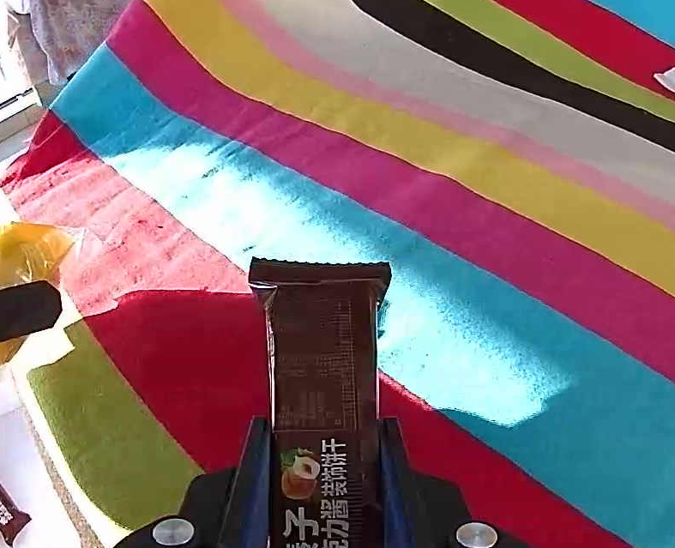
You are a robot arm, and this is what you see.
Query: The surface at 412,237: less than 4 inches from camera? (yes/no)
Result: No.
Query: 11 inches: is the surface at 472,37 farther than that from the camera? (yes/no)
Result: Yes.
Query: Camera distance of the surface at 582,45? Report lengths in inches.
Result: Around 14.6 inches.
Query: Is the surface at 9,238 or is the surface at 185,525 the farther one from the camera?
Result: The surface at 9,238.
Query: The surface at 358,69 and the surface at 188,274: which of them is farther from the lens?
Result: The surface at 358,69.
